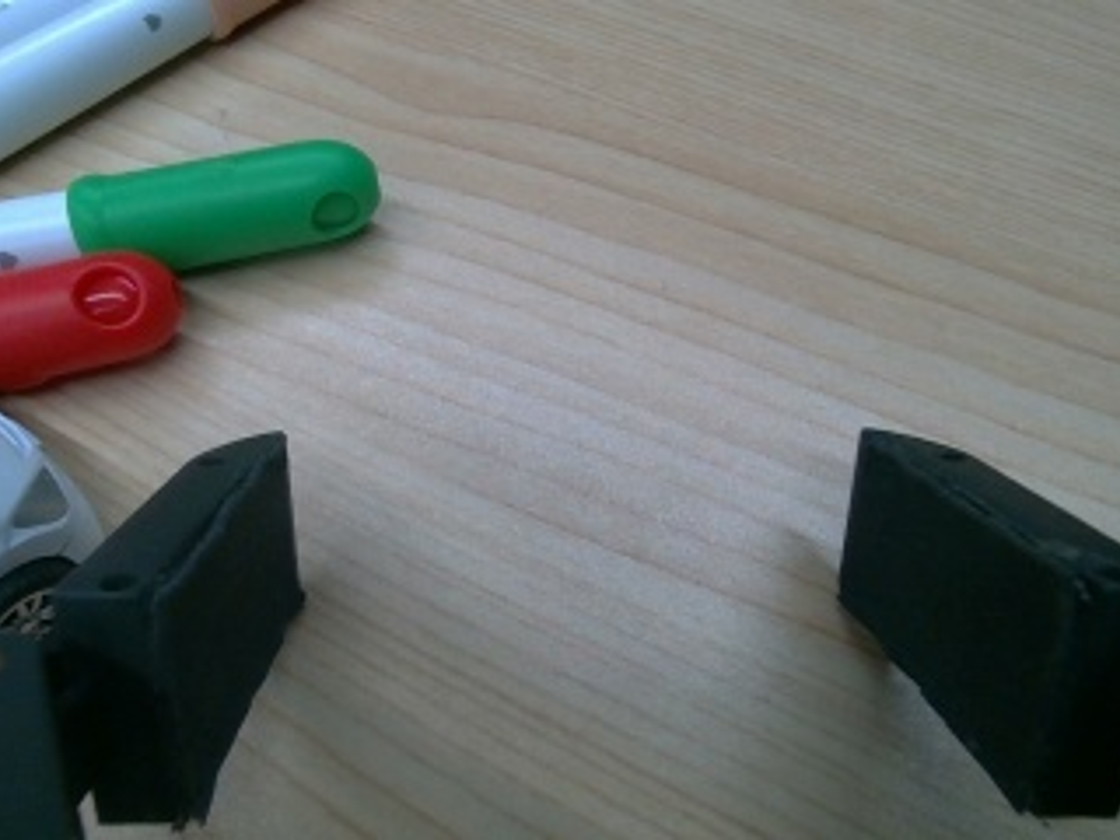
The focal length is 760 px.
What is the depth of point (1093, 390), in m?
0.122
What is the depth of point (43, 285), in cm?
11.0
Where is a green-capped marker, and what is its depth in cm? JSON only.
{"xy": [229, 208], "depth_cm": 12.1}
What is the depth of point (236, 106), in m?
0.154
